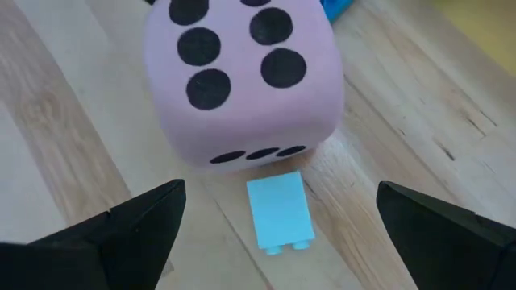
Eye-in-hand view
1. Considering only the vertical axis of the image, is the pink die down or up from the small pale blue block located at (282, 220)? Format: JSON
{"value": "up"}
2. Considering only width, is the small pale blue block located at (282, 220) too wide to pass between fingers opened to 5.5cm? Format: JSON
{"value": false}
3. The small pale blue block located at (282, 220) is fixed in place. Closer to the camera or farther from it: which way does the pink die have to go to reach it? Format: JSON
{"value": "farther"}
